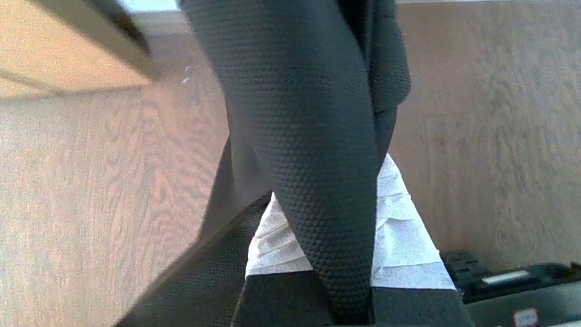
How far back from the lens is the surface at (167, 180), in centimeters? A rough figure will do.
71
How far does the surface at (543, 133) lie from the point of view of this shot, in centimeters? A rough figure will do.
79
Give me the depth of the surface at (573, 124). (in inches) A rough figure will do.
31
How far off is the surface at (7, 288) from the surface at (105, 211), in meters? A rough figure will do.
0.22
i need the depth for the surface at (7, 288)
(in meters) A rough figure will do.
0.70
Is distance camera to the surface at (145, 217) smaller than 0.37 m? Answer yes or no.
no
